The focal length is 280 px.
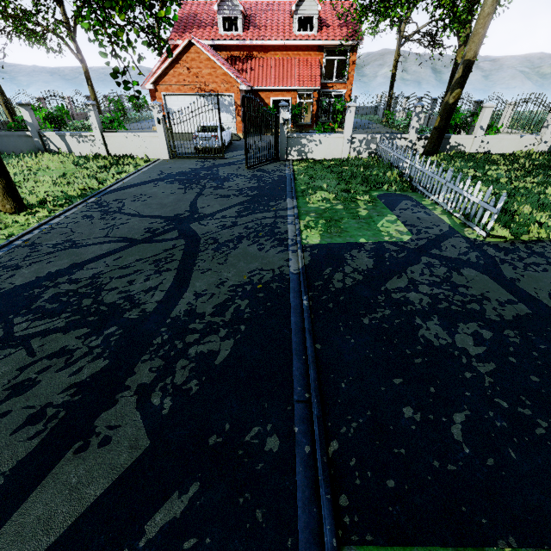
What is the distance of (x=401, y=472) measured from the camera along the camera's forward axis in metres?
2.68

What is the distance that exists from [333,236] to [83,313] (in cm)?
552

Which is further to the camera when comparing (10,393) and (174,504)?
(10,393)

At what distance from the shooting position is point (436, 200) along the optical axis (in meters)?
8.73

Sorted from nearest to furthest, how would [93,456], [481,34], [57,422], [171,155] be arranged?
1. [93,456]
2. [57,422]
3. [481,34]
4. [171,155]

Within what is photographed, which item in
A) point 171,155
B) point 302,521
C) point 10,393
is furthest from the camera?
point 171,155

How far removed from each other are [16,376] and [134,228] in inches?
182

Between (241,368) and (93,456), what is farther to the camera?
(241,368)

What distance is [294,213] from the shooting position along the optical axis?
331 inches

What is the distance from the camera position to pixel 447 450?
281 cm

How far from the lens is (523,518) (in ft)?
7.73

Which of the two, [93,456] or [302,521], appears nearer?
[302,521]

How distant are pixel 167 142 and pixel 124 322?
1311cm

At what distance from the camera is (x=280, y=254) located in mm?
6328

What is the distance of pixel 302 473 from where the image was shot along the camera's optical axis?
272 cm

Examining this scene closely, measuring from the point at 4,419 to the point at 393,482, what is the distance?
167 inches

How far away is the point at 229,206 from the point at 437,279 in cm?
627

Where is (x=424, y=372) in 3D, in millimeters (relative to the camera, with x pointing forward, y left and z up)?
(3582, -1931, -1259)

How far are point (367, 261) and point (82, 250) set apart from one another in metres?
6.47

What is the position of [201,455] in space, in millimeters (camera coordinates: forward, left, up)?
(2836, 767, -1848)

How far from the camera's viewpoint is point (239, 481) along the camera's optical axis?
2648mm

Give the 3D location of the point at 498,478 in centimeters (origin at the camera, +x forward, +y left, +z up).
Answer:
(260, -211, -191)

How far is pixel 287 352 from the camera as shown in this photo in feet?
13.0
